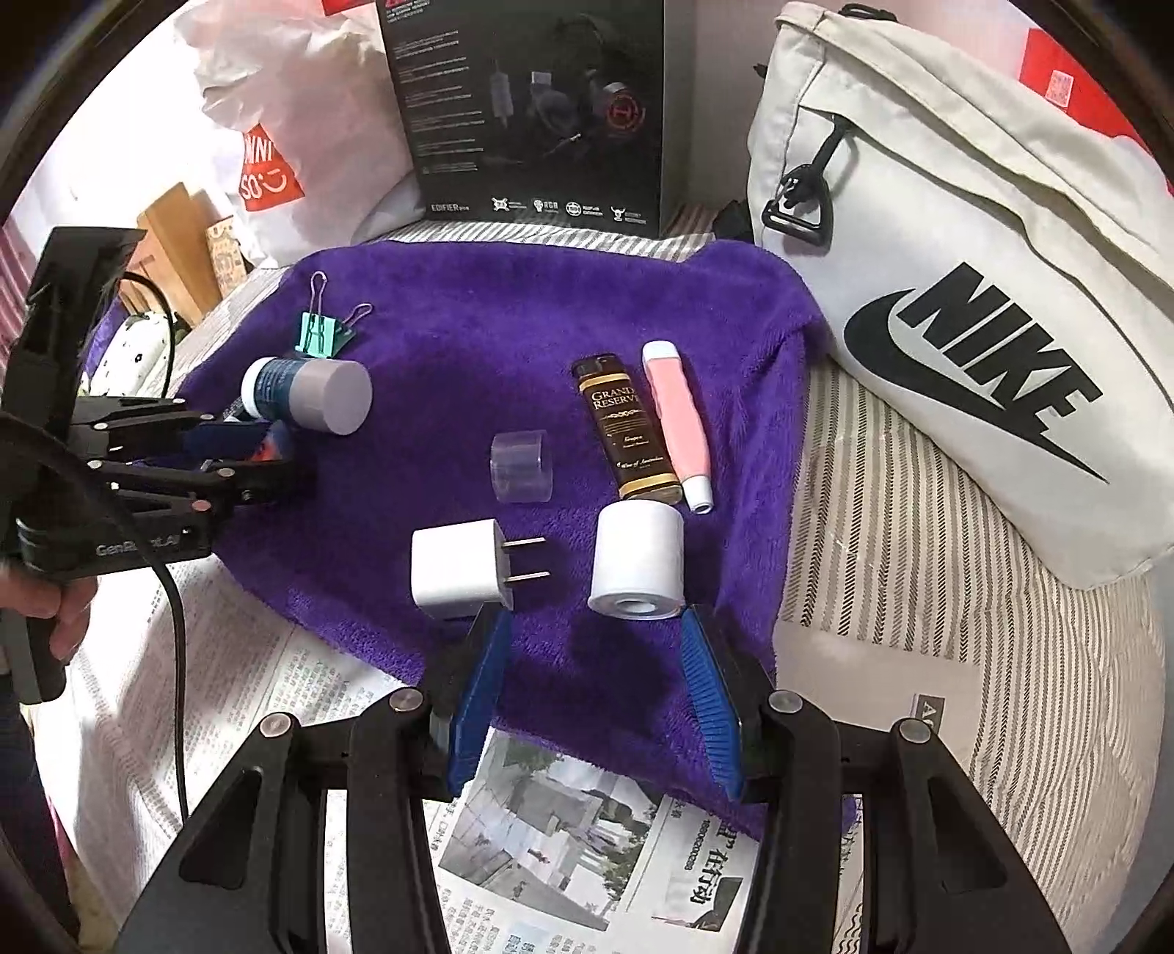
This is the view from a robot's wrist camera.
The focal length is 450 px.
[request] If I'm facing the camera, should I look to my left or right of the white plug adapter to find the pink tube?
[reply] left
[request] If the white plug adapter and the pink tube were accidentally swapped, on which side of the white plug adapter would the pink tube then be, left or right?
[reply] left
